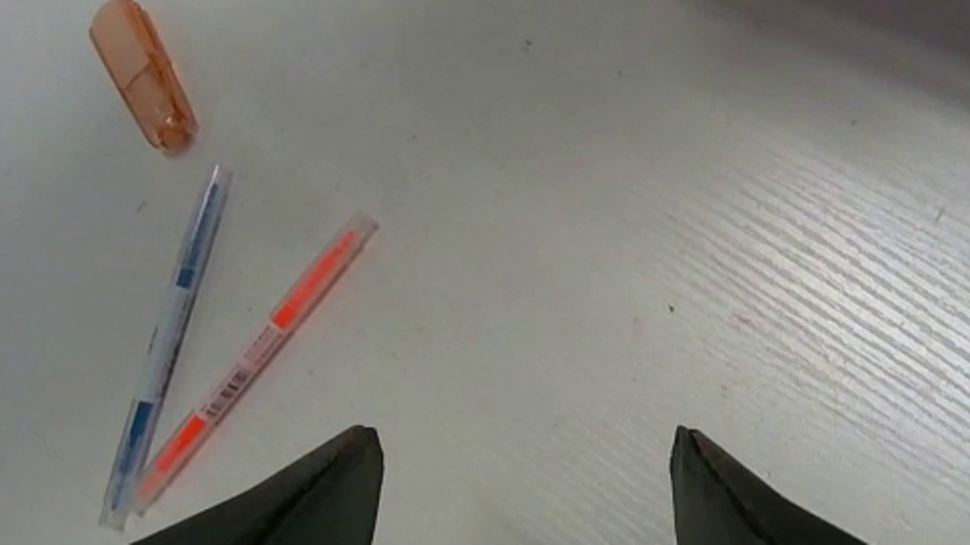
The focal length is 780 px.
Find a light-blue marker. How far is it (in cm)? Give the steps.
Pixel: (194, 250)
Opposite edges: (110, 525), (220, 166)
Size in pixels = √((220 - 110)² + (525 - 166)²) = 375 px
True size ≈ 15.5 cm
Distance = focal length × true size / size in pixels = 780 × 15.5 / 375 = 32.2 cm
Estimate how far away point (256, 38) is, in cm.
33.2
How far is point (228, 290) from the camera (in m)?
0.32
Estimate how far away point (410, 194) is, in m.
0.29
